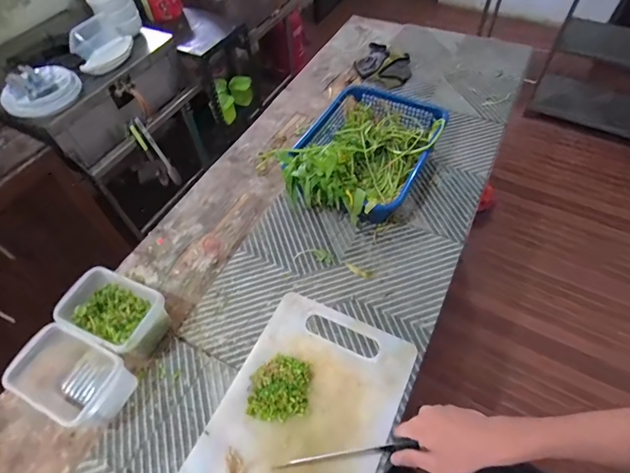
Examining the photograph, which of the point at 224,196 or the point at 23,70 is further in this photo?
the point at 23,70

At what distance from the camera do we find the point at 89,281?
651mm

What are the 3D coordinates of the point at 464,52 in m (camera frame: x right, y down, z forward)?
(0.462, -0.571, 1.180)

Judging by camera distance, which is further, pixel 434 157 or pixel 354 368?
pixel 434 157

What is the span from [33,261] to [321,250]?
3.464 feet

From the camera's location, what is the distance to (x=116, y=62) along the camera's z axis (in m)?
1.31

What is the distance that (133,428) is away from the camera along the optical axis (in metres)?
0.58

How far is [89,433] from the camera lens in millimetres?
589

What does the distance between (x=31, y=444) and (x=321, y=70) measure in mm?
1118

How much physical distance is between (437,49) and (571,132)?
5.874ft

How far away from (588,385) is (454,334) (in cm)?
53.2

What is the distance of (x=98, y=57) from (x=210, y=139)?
0.56 meters

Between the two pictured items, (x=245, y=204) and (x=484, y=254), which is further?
(x=484, y=254)

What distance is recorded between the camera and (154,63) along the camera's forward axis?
1.41 metres

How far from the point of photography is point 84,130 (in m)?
1.25

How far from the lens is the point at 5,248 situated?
1.15m

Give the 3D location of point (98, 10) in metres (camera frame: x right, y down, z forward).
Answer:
(-0.724, -0.754, 1.272)

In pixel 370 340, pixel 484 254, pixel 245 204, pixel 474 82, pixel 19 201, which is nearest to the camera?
pixel 370 340

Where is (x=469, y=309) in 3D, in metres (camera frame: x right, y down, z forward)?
(0.657, 0.310, 1.616)

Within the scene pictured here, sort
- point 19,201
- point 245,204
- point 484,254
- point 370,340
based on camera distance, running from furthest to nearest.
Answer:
point 484,254 → point 19,201 → point 245,204 → point 370,340

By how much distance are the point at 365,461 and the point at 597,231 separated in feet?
6.50

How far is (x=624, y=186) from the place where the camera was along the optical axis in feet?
6.87

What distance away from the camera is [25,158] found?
3.644 feet
